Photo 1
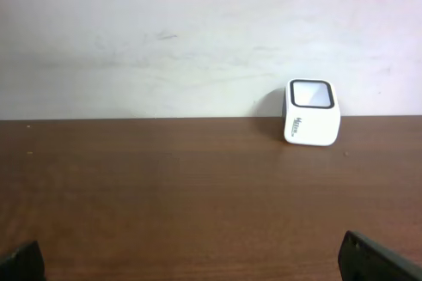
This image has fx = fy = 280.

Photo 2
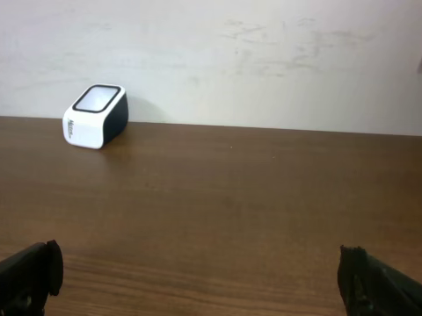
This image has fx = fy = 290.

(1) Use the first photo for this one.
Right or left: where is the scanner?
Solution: right
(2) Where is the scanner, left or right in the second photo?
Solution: left
